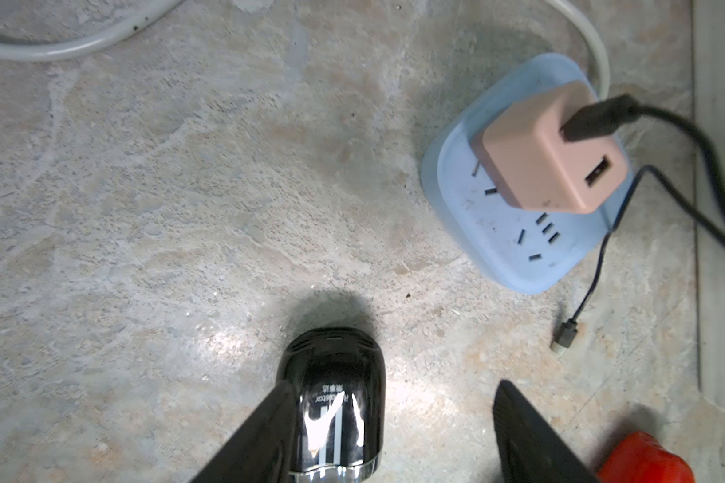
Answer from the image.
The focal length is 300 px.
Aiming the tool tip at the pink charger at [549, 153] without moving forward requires 5.3 cm to the right and 6.2 cm up.
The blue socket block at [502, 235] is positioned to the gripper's right.
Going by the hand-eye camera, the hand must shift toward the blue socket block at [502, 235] up.
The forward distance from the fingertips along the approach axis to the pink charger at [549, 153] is 3.7 cm.
